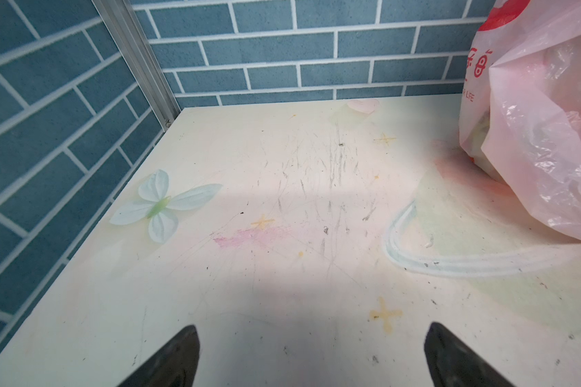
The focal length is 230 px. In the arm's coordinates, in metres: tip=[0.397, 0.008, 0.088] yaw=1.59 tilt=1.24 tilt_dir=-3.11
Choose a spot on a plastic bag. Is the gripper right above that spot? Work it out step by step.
Plastic bag: pixel (553, 117)
Spot straight below the gripper: (314, 375)
Gap right in the image: about 0.176 m
Gap up in the image: about 0.124 m
Image right, in the arm's axes = (cos(yaw), sin(yaw)) = (cos(1.59), sin(1.59)) = (-0.019, 1.000)
Image up, in the arm's axes = (-sin(yaw), cos(yaw)) = (-1.000, -0.019)
Move = gap right * image right + gap up * image up = 0.176 * (-0.019, 1.000) + 0.124 * (-1.000, -0.019) = (-0.127, 0.174) m
Target = tip + move = (0.397, 0.008) + (-0.127, 0.174) = (0.270, 0.182) m
Length of the move = sqrt((-0.127)^2 + 0.174^2) = 0.215 m
Lined up (within 0.02 m)? 0.215 >= 0.02, so no
